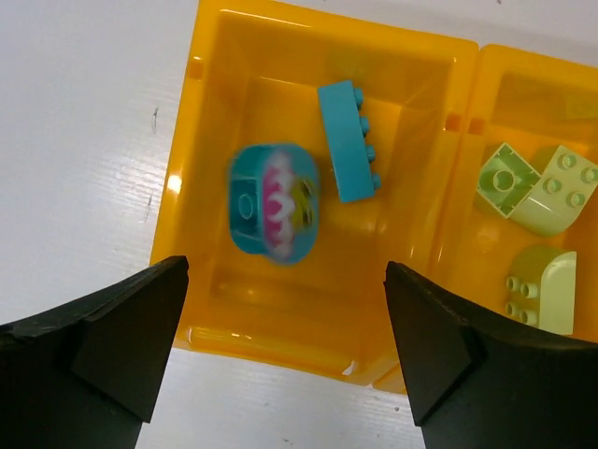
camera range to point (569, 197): 20.9 centimetres
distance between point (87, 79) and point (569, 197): 30.0 centimetres
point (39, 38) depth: 22.9 centimetres
